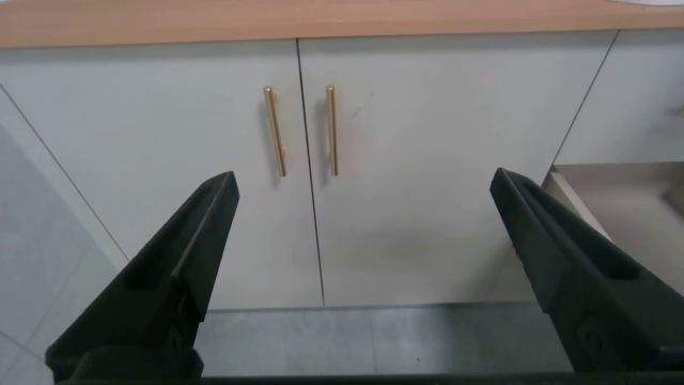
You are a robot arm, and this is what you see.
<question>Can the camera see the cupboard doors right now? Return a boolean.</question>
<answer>True</answer>
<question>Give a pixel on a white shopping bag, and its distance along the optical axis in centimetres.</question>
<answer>No white shopping bag visible.</answer>
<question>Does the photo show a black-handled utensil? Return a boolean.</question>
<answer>False</answer>
